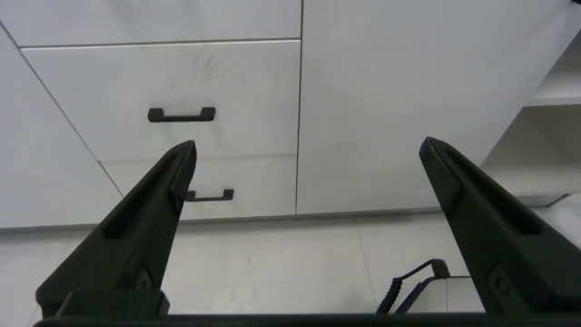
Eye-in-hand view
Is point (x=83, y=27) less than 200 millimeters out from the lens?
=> no
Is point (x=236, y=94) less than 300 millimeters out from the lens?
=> no
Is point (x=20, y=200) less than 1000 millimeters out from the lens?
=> yes
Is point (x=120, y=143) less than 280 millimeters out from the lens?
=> no
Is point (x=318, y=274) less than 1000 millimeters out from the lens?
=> yes
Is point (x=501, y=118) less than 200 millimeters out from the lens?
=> no
